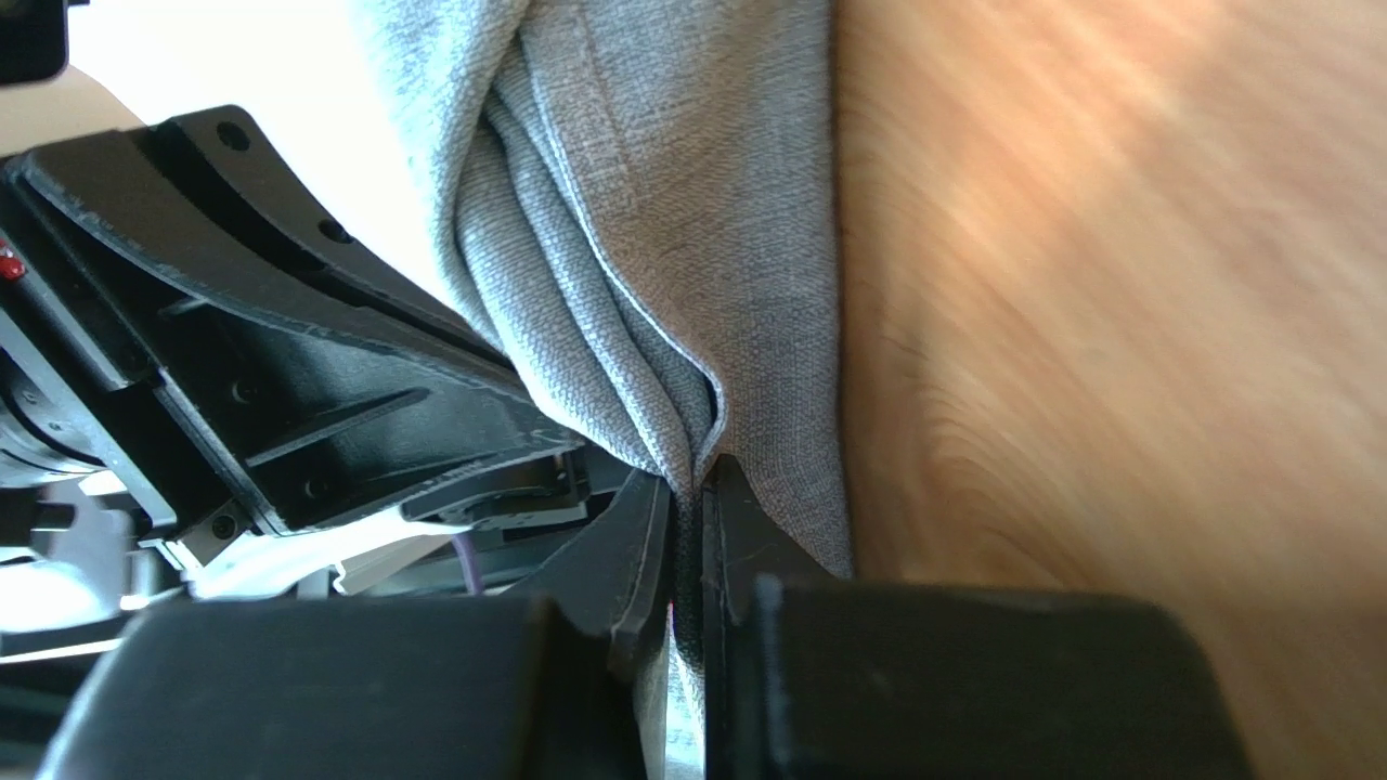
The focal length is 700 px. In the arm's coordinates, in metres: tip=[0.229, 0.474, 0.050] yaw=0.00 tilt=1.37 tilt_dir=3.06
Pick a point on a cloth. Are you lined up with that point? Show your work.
Cloth: at (609, 122)
Where the gripper would land, going straight down: (853, 438)
Gap right in the picture ≈ -0.020 m
Gap up in the picture ≈ 0.068 m
Picture right, in the arm's axes = (cos(yaw), sin(yaw)) = (cos(0.00), sin(0.00)) = (1.000, 0.000)
Picture up, in the arm's axes = (-sin(yaw), cos(yaw)) = (0.000, 1.000)
Move = gap right × picture right + gap up × picture up = -0.020 × (1.000, 0.000) + 0.068 × (0.000, 1.000) = (-0.020, 0.068) m
Goal = tip + move = (0.229, 0.474) + (-0.020, 0.068) = (0.209, 0.542) m
Distance to move = √((-0.020)² + 0.068²) = 0.071 m
Lined up (within 0.02 m)? 0.071 ≥ 0.02, so no
